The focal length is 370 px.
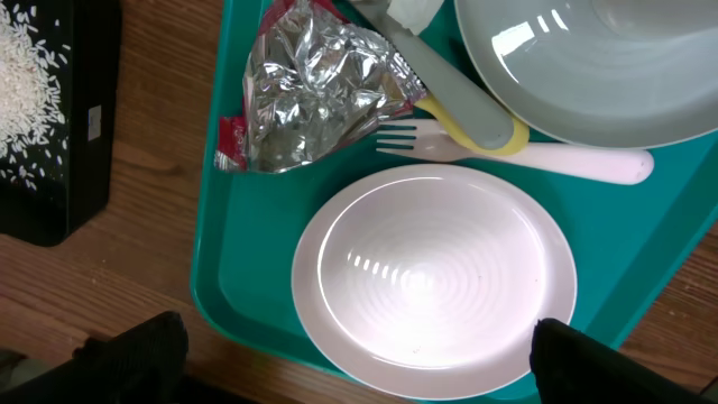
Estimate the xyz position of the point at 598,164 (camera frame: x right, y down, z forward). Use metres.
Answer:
(0.137, -0.022, 0.209)

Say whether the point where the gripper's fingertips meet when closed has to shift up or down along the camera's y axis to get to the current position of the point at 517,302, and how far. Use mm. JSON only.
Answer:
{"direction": "down", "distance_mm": 36}

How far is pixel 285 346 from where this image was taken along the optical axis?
291 mm

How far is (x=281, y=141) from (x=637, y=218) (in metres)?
0.221

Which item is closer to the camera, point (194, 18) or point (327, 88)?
point (327, 88)

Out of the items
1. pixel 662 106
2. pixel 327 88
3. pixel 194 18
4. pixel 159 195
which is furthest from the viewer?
pixel 159 195

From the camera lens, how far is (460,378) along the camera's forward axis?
280 mm

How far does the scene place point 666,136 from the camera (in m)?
0.191

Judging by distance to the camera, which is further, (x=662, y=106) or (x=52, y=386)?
(x=662, y=106)

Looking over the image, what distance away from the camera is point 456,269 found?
0.828 ft

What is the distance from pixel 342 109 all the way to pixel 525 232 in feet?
0.460

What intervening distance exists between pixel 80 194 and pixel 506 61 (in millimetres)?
283

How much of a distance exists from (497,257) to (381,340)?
0.355 feet

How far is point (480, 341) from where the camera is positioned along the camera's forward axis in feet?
0.886

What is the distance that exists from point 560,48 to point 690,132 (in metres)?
0.080

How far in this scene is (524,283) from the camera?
24.8 centimetres

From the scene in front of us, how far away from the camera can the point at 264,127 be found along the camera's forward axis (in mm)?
181

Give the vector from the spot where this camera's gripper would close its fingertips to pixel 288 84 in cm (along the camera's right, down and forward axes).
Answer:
(-3.2, -8.8, 7.3)

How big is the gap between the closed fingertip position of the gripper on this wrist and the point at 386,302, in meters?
0.180

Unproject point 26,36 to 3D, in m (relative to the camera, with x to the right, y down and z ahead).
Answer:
(-0.220, -0.110, 0.238)

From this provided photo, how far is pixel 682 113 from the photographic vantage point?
195 mm

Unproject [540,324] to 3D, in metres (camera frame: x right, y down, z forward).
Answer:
(0.047, 0.032, 0.095)

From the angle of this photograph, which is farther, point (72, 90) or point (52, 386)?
point (72, 90)

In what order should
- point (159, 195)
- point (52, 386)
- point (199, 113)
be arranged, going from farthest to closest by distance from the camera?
point (159, 195), point (199, 113), point (52, 386)

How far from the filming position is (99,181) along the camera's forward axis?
0.857 feet

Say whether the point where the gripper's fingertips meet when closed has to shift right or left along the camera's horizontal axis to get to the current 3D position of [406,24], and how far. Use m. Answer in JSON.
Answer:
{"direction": "right", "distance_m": 0.023}

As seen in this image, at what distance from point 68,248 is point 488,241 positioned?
13.28 inches
